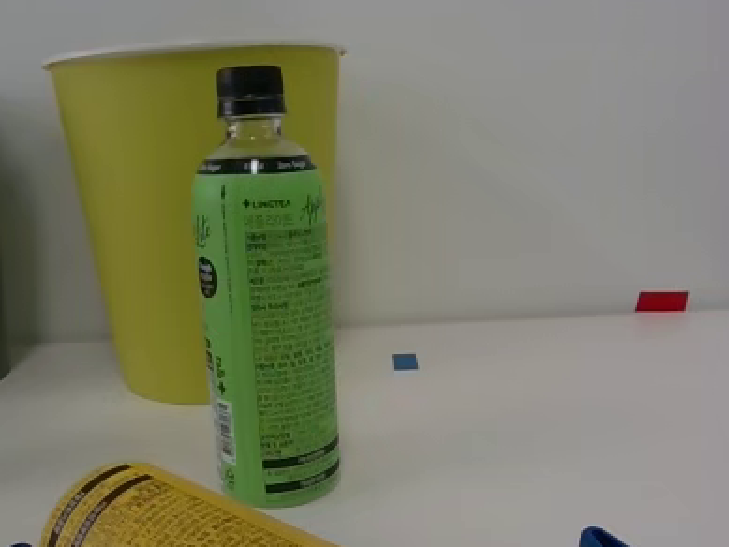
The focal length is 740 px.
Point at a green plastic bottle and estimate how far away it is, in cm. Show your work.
Pixel: (259, 216)
Edges: (250, 66), (276, 507)
Apparent size = √((276 − 250)² + (507 − 66)²) = 442 px
Actual size ≈ 20.6 cm
Depth = focal length × actual size / apparent size = 740 × 20.6 / 442 = 34.5 cm
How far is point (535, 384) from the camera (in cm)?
50.7
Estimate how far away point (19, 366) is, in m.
0.62
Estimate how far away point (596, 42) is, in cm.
59.5
